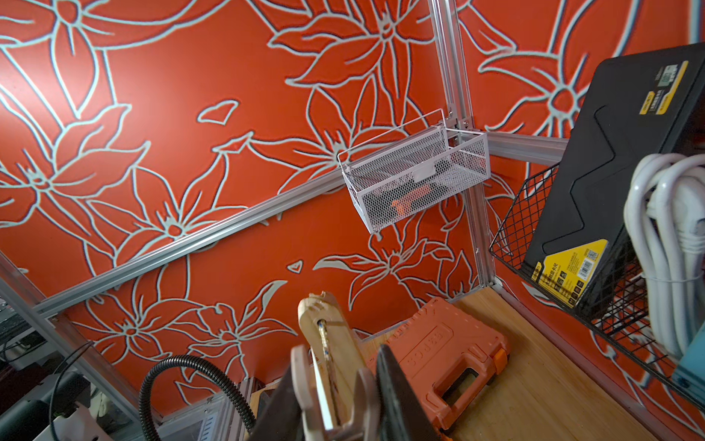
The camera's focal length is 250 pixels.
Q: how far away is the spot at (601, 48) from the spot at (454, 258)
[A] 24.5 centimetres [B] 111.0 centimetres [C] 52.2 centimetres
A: C
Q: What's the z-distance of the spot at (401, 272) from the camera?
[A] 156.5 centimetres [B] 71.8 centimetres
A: B
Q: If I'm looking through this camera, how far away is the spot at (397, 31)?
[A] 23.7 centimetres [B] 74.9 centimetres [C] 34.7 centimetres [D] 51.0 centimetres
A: D
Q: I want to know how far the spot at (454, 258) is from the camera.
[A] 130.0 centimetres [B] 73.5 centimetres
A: B
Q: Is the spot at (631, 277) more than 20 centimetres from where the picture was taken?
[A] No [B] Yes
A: B
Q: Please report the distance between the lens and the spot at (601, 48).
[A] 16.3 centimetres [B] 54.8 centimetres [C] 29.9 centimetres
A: C
